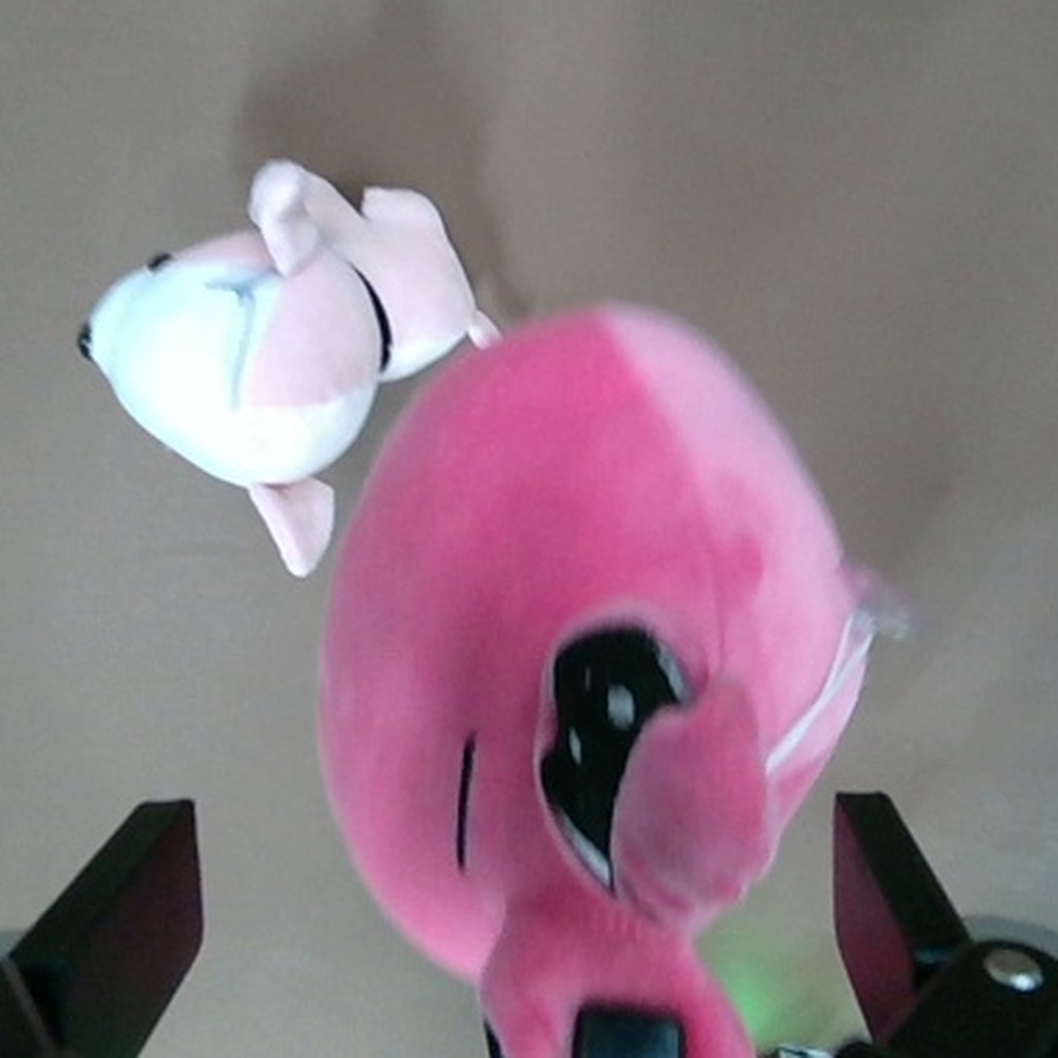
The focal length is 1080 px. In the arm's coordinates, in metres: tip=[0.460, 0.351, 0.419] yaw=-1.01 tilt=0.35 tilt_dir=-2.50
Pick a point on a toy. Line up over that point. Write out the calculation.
Toy: at (529, 587)
Where the gripper would land: (518, 654)
Offset right in the picture ≈ 0.002 m
Offset up in the picture ≈ 0.007 m
Picture right, in the arm's axes = (cos(yaw), sin(yaw)) = (cos(-1.01), sin(-1.01)) = (0.532, -0.847)
Picture up, in the arm's axes = (-sin(yaw), cos(yaw)) = (0.847, 0.532)
Move = offset right * picture right + offset up * picture up = 0.002 * (0.532, -0.847) + 0.007 * (0.847, 0.532) = (0.007, 0.002) m
Target = tip + move = (0.460, 0.351) + (0.007, 0.002) = (0.467, 0.353) m
Length of the move = sqrt(0.007^2 + 0.002^2) = 0.007 m
Lined up already (within 0.02 m)? 0.007 < 0.02, so yes
